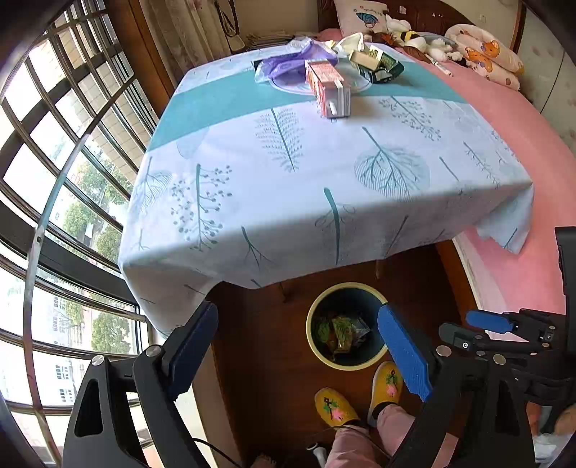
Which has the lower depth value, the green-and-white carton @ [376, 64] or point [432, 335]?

The green-and-white carton @ [376, 64], it seems.

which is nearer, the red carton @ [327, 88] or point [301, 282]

The red carton @ [327, 88] is nearer.

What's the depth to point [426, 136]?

About 9.8 inches.

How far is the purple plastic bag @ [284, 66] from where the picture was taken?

Roughly 11.9 inches.

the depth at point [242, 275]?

Roughly 11.8 inches.

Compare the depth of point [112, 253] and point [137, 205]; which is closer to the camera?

The closer one is point [137, 205].

